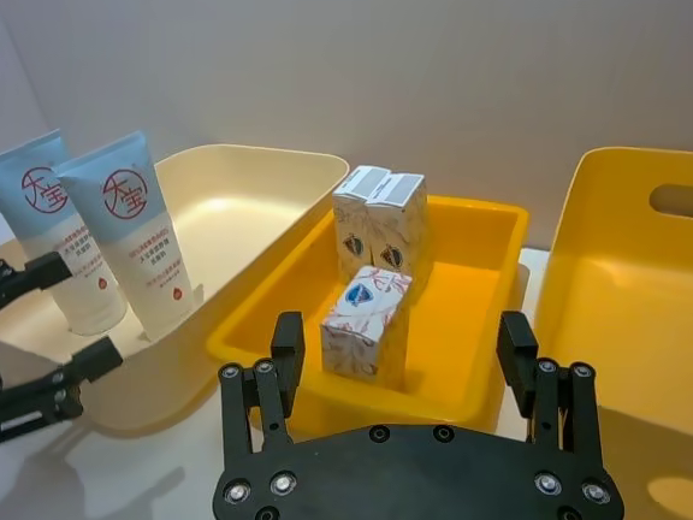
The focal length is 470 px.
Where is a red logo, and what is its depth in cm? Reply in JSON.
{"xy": [125, 190], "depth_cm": 35.6}
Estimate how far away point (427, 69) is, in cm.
45.3
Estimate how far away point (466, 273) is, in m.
0.462
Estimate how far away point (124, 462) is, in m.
0.319
